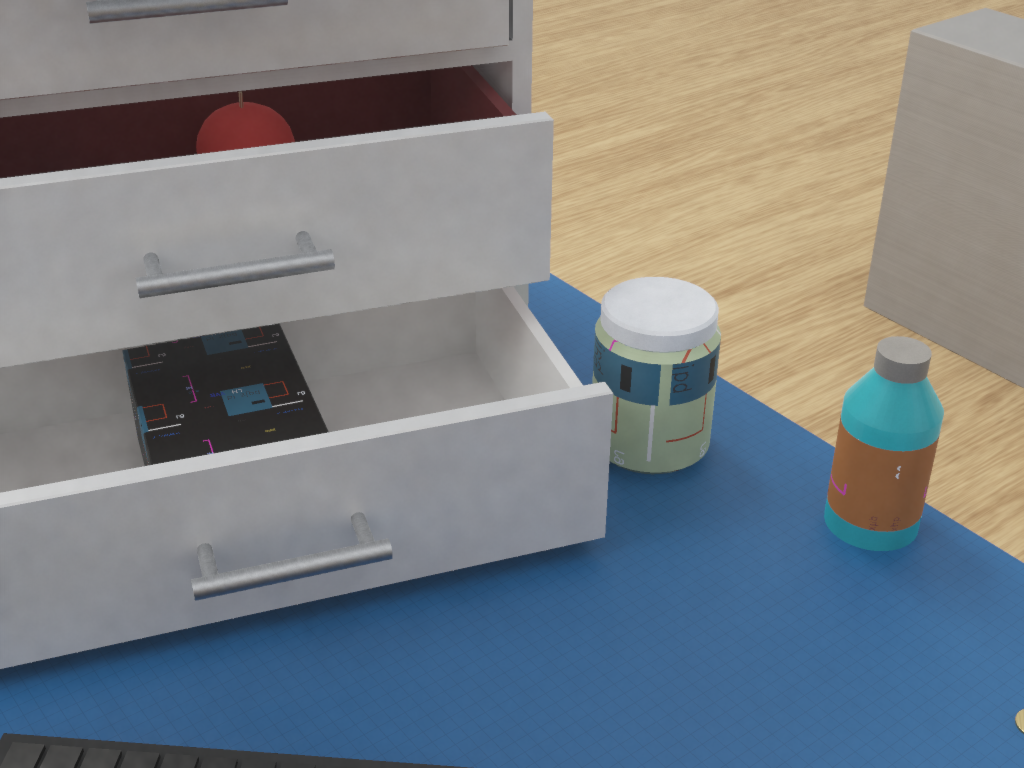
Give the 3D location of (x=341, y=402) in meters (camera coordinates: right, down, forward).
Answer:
(-0.115, 0.012, 0.907)

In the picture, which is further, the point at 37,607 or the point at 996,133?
the point at 996,133

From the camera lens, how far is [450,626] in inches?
29.49

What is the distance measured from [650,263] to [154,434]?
223.1 centimetres

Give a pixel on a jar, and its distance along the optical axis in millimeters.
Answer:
(658,371), 818 millimeters

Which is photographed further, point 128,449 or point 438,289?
point 128,449

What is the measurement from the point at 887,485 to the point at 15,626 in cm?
48.3

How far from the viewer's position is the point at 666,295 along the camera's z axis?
846 millimetres

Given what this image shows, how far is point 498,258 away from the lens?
0.788m

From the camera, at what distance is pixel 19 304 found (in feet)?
2.318

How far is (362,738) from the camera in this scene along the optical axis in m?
0.681

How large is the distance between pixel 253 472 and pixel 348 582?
0.097 meters

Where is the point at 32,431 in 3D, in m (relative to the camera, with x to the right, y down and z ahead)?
(-0.311, 0.031, 0.876)

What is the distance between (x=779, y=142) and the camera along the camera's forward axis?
3473 mm

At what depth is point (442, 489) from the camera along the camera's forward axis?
2.404ft

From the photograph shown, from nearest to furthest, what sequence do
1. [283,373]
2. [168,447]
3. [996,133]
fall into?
[168,447], [283,373], [996,133]

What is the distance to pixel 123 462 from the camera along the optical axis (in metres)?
0.848

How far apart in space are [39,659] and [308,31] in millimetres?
371
